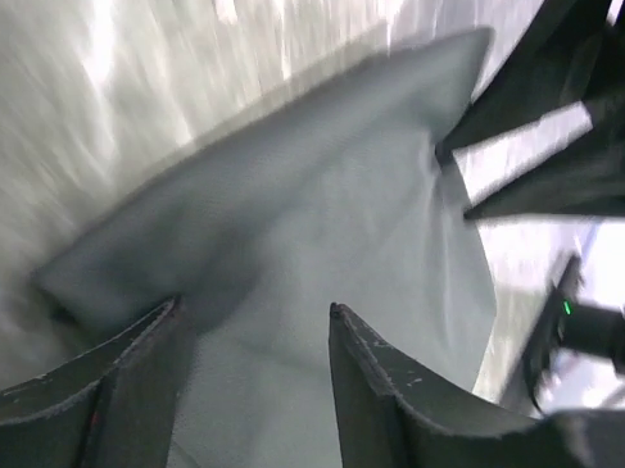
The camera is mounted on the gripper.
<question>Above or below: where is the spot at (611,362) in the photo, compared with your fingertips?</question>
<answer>below</answer>
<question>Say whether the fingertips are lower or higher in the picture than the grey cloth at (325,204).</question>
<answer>lower</answer>
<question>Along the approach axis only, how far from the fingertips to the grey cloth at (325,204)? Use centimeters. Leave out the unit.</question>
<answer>6.6</answer>
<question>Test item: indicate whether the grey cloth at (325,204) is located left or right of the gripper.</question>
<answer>right</answer>
